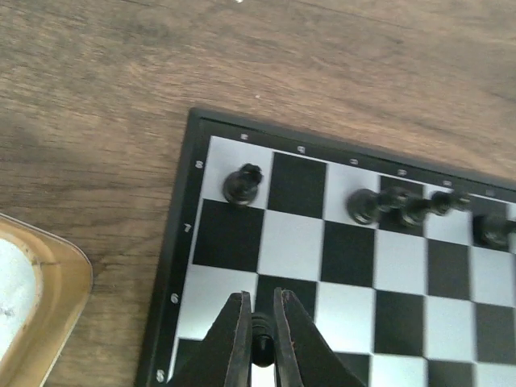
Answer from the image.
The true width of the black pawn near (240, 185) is 1.6 cm.
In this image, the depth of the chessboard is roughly 16.7 cm.
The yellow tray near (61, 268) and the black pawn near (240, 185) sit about 7.9 cm from each other.
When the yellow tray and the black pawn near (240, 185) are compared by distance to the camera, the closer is the yellow tray.
